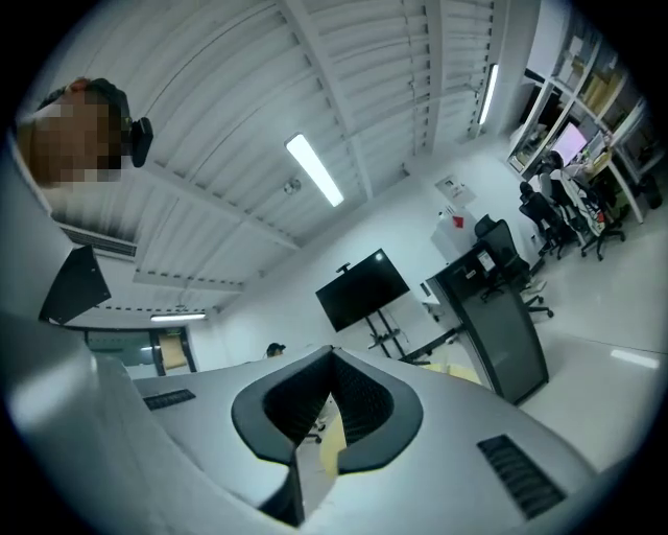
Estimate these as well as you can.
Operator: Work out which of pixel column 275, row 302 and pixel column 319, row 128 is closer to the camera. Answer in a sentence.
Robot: That's pixel column 319, row 128.
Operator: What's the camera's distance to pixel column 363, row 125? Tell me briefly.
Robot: Looks like 7.8 feet.
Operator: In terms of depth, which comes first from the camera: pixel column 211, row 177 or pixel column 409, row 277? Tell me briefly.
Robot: Going with pixel column 211, row 177.
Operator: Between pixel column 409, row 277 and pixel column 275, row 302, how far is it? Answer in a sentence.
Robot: My estimate is 12.4 feet.
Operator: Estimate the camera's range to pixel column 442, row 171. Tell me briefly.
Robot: 11.8 feet.
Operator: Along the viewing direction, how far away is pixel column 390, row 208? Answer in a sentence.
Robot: It's roughly 13.2 feet from the lens.
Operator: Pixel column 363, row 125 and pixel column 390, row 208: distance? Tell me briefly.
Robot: Estimated: 7.3 feet.
